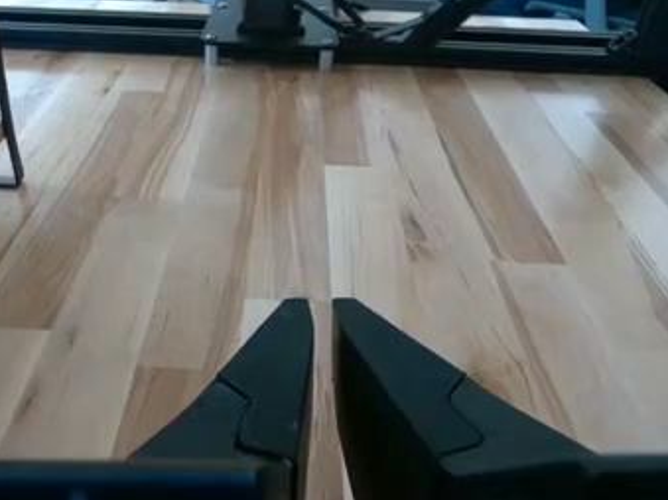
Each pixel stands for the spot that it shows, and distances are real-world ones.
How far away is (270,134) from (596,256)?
232mm

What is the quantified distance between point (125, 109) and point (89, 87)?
5.8 cm

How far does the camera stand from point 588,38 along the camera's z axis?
660 millimetres

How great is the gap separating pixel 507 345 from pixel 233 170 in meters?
0.21

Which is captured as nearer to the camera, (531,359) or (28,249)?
(531,359)

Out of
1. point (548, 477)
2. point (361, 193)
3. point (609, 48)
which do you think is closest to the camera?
point (548, 477)

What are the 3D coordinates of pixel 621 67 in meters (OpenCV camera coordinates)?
(0.272, -0.175, 0.629)

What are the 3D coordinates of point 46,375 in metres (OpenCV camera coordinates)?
(-0.124, 0.054, 0.265)

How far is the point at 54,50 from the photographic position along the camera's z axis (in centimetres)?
57.6

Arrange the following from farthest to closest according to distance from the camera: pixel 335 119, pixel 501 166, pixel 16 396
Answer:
pixel 335 119, pixel 501 166, pixel 16 396

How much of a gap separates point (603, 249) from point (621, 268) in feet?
0.06

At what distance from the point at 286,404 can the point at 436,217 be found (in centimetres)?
33.7

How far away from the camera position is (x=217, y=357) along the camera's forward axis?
0.934 feet

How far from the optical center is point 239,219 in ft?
1.23

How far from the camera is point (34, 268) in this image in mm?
321

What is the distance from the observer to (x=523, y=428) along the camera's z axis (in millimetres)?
66

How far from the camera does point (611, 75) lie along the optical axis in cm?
62.9

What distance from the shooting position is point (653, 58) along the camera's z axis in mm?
618

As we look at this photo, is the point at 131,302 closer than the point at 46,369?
No

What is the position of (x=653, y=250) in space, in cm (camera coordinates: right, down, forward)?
(18.3, 0.0, 38.9)

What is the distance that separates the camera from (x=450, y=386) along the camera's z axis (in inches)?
2.94

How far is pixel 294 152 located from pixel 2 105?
0.19 m

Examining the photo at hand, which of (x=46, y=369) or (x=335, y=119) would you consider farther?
(x=335, y=119)
